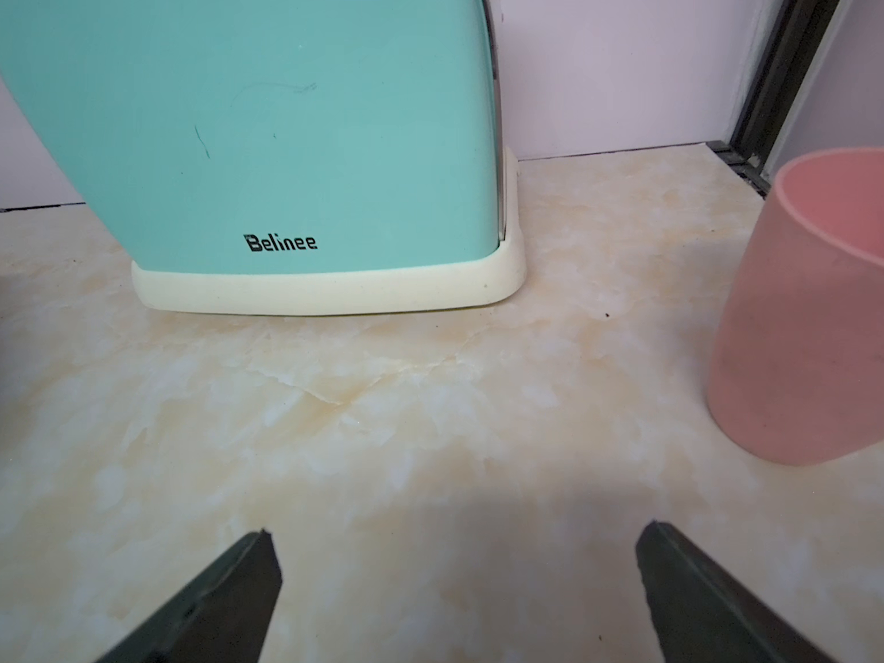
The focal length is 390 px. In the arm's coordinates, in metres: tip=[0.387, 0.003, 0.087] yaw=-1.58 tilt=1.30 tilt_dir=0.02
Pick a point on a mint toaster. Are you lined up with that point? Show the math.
Mint toaster: pixel (256, 148)
Where the gripper would land if it went straight down: (479, 635)
Gap right in the picture ≈ -0.102 m
Gap up in the picture ≈ 0.166 m
Picture right, in the arm's axes = (cos(yaw), sin(yaw)) = (cos(-1.58), sin(-1.58)) = (-0.009, -1.000)
Picture up, in the arm's axes = (-sin(yaw), cos(yaw)) = (1.000, -0.009)
Move = gap right × picture right + gap up × picture up = -0.102 × (-0.009, -1.000) + 0.166 × (1.000, -0.009) = (0.167, 0.101) m
Goal = tip + move = (0.387, 0.003) + (0.167, 0.101) = (0.554, 0.104) m
Distance to move = √(0.167² + 0.101²) = 0.195 m
Lined up (within 0.02 m)? 0.195 ≥ 0.02, so no
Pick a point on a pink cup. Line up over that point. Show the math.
Pink cup: pixel (852, 310)
Where the gripper would land if it went straight down: (479, 635)
Gap right in the picture ≈ 0.120 m
Gap up in the picture ≈ 0.054 m
Picture right, in the arm's axes = (cos(yaw), sin(yaw)) = (cos(-1.58), sin(-1.58)) = (-0.009, -1.000)
Picture up, in the arm's axes = (-sin(yaw), cos(yaw)) = (1.000, -0.009)
Move = gap right × picture right + gap up × picture up = 0.120 × (-0.009, -1.000) + 0.054 × (1.000, -0.009) = (0.053, -0.120) m
Goal = tip + move = (0.387, 0.003) + (0.053, -0.120) = (0.440, -0.117) m
Distance to move = √(0.053² + (-0.120)²) = 0.131 m
Lined up before the move (within 0.02 m)? 0.131 ≥ 0.02, so no
